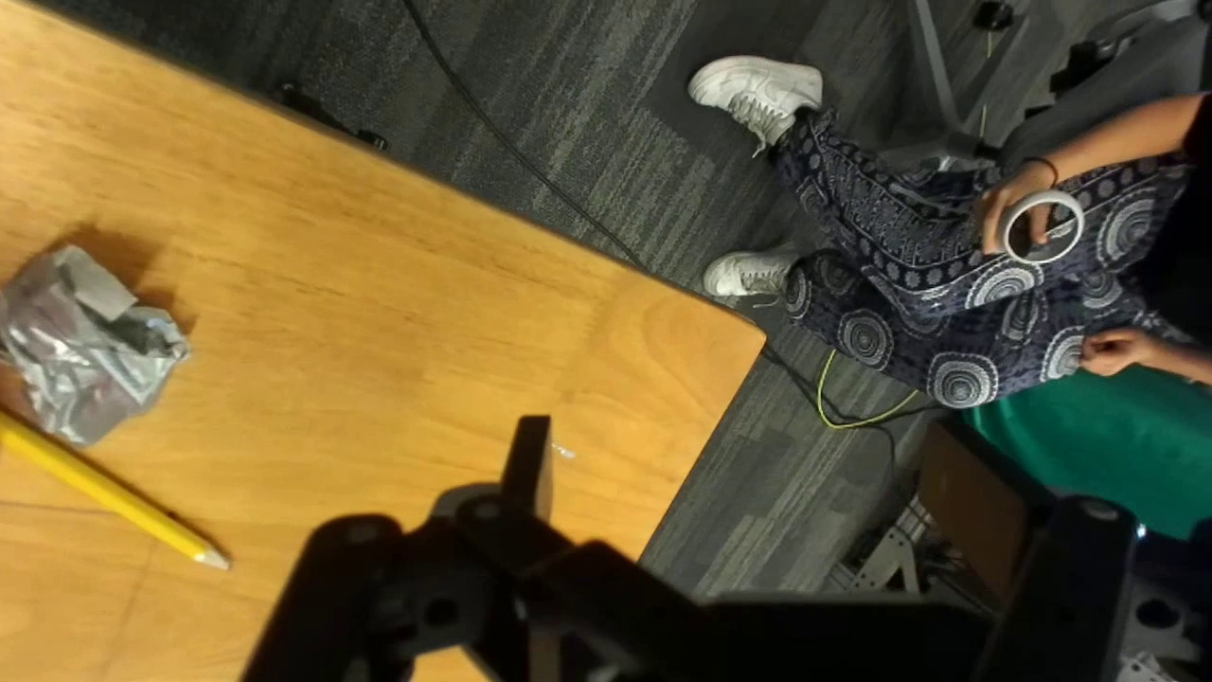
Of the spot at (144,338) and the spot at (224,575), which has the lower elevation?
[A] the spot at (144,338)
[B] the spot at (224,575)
B
